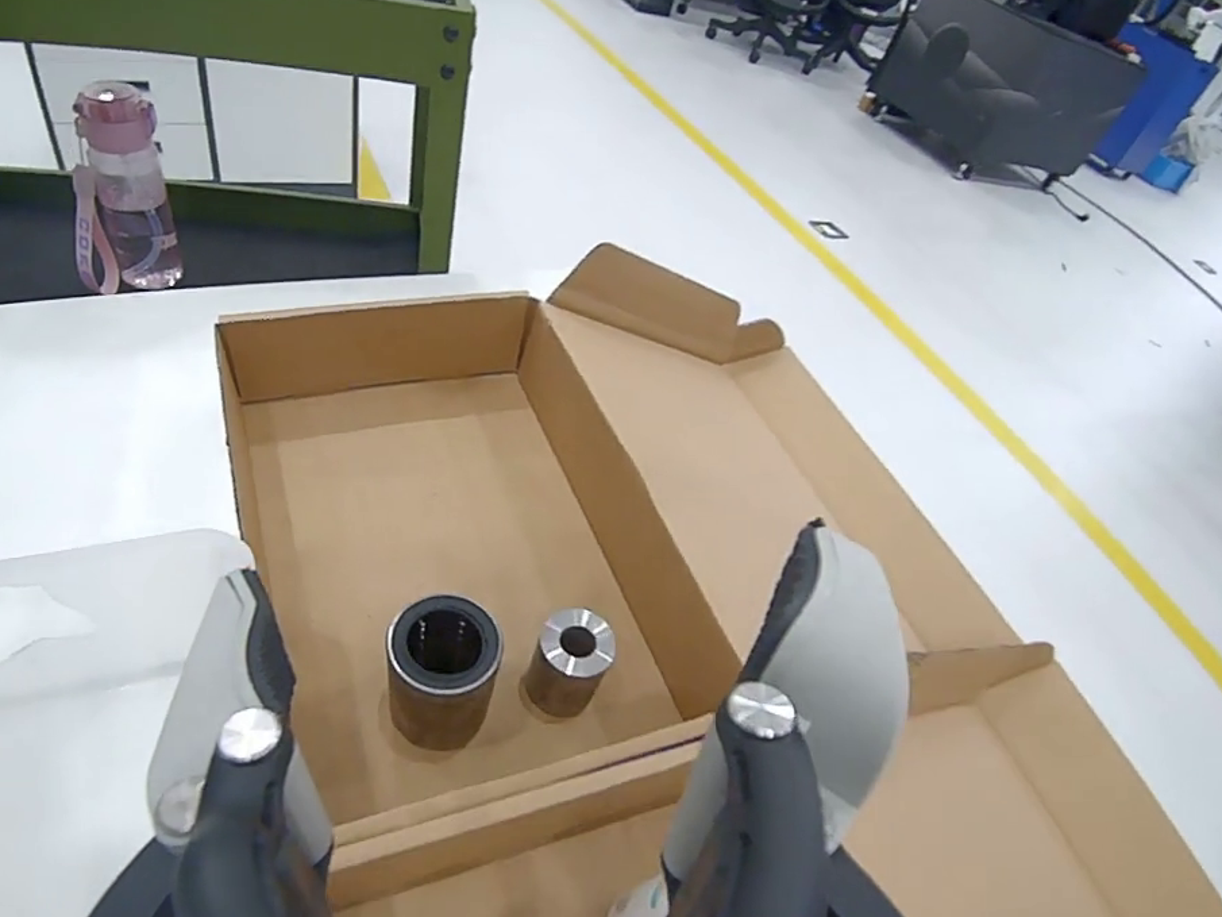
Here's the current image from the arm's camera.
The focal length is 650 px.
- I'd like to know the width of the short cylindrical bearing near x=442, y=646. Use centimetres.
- 4.7 centimetres
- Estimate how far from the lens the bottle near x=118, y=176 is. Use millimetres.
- 682 millimetres
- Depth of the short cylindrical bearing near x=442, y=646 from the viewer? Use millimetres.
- 308 millimetres
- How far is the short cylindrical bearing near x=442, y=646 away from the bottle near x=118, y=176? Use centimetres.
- 71.7 centimetres
